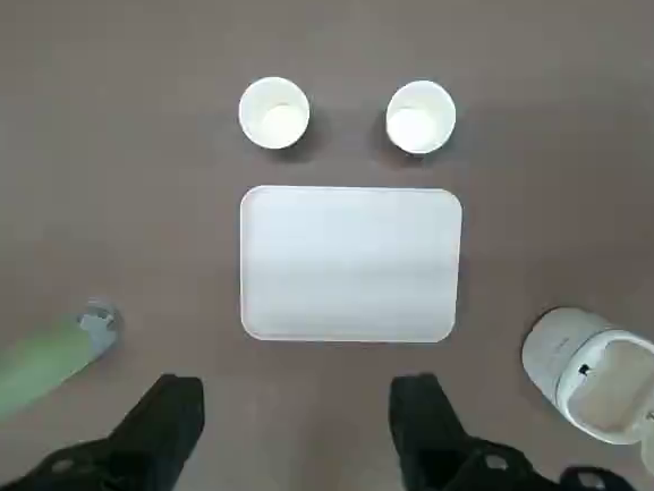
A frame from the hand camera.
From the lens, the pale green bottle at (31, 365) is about 47 centimeters away.
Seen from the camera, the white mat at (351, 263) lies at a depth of 62 centimeters.
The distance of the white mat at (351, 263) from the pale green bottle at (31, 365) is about 40 centimeters.
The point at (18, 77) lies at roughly 59 centimeters from the camera.
